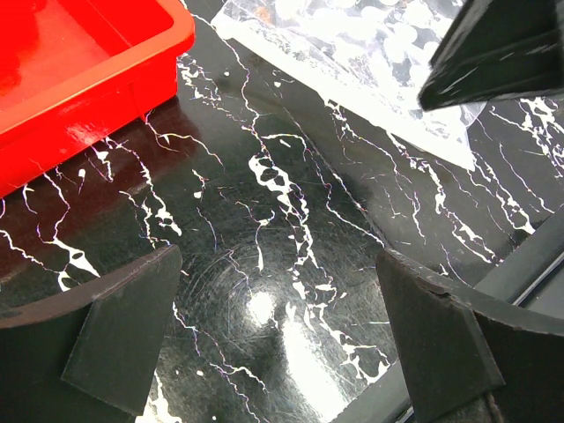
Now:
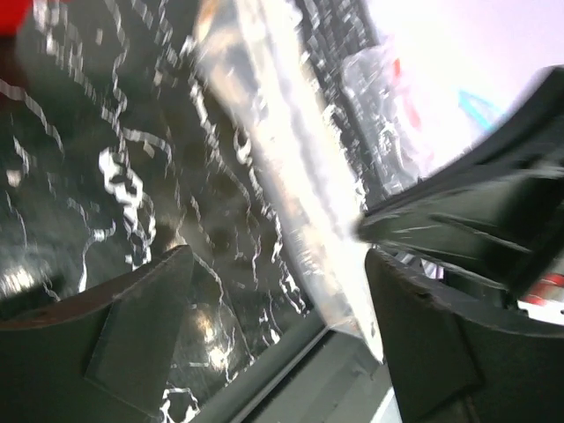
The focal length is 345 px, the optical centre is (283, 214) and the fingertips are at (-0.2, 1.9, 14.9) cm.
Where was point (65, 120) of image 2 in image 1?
[219, 142]
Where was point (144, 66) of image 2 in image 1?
[264, 81]
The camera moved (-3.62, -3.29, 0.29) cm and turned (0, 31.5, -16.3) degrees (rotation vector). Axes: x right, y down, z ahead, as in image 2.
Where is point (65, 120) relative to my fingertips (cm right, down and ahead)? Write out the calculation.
In image 1: (219, 142)
Lens distortion: small
Without the rotation = (219, 142) rotated by (0, -31.5, 16.3) degrees = (11, 69)
Parallax in x = 11 - 65 = -54 px
Pixels from centre = 11 - 283 = -272 px
Depth = (focal length * move right - pixels from centre * move ahead) / parallax = (345 * (-3.62) - (-272) * 0.29) / (-54) = (-1248.9 - (-78.88)) / (-54) = -1170.02 / (-54) = 21.7 cm
Right of the camera ≈ -13.9 cm
Down from the camera ≈ -6.0 cm
Offset = (right, down, depth) - fingertips = (-13.9, -6.0, 21.7) - (-0.2, 1.9, 14.9) = (-13.7, -7.9, 6.8) cm
Would closing now pinch that exact spot? no
